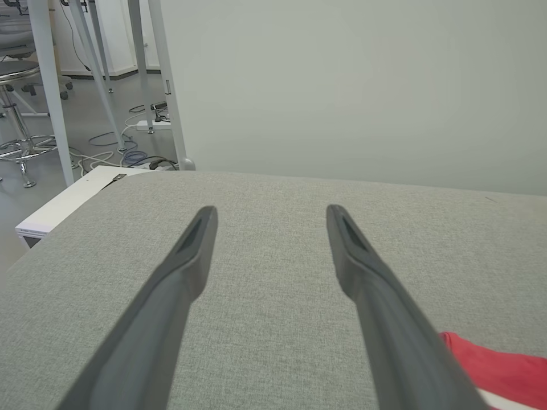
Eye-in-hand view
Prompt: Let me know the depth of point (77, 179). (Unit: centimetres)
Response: About 116.3 centimetres.

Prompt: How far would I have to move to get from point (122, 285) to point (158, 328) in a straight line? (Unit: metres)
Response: About 0.261 metres.

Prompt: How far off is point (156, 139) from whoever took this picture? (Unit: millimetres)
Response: About 1530 millimetres.

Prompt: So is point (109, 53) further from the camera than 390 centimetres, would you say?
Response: No.

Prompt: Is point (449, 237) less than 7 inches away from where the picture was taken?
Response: No.

